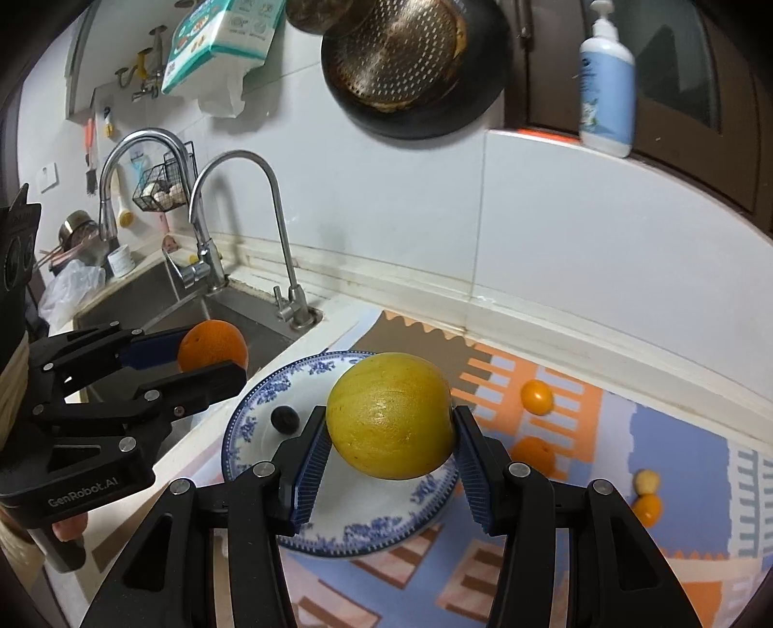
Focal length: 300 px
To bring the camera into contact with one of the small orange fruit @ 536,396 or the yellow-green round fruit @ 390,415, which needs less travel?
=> the yellow-green round fruit
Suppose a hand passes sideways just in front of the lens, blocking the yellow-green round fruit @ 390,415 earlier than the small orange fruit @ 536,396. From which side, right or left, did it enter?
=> left
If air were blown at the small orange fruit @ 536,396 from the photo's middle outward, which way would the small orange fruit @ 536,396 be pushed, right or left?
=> right
